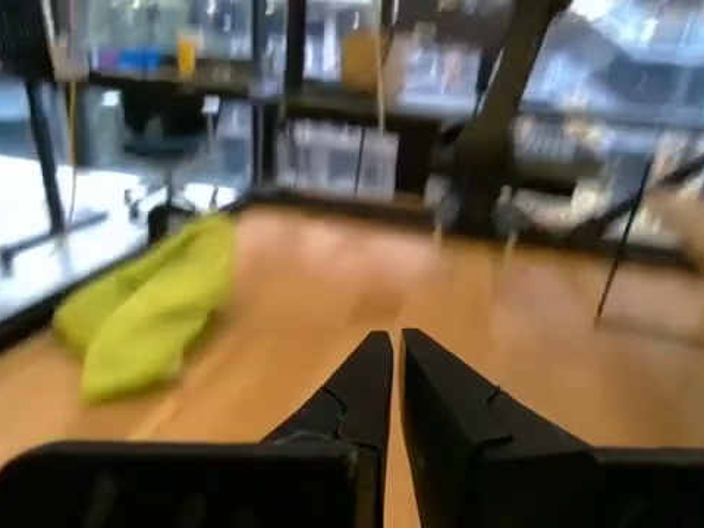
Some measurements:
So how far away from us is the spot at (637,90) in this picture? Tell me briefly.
106.5 inches, roughly.

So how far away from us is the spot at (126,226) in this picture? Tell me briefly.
113.9 inches, roughly.

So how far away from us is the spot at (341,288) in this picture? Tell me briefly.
21.5 inches, roughly.

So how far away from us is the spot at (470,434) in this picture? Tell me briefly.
2.4 inches, roughly.

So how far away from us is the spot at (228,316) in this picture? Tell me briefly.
18.3 inches, roughly.

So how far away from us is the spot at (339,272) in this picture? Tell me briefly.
23.1 inches, roughly.

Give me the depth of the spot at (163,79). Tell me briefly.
Somewhere near 89.4 inches.

